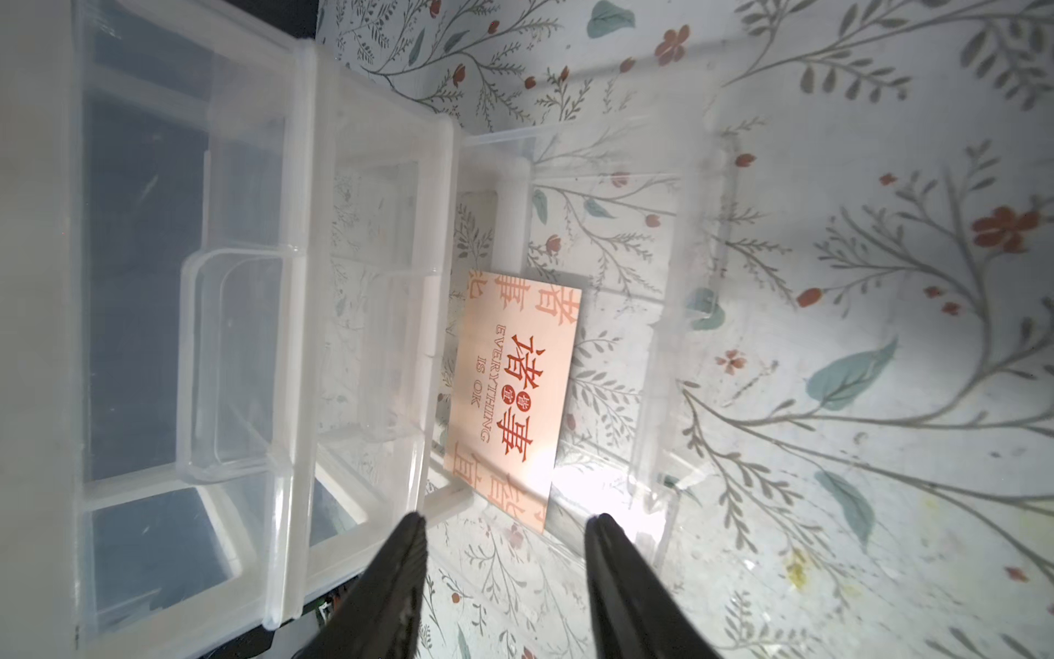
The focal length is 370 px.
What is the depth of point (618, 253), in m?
0.202
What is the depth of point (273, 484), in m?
0.156
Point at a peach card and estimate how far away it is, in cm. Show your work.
Location: (521, 317)
Opposite edges: (490, 501), (526, 280)
Span in pixels = √((526 - 490)² + (501 - 280)²) = 224 px
True span ≈ 14.6 cm
Depth = focal length · true span / span in pixels = 370 · 14.6 / 224 = 24.1 cm
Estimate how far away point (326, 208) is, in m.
0.147
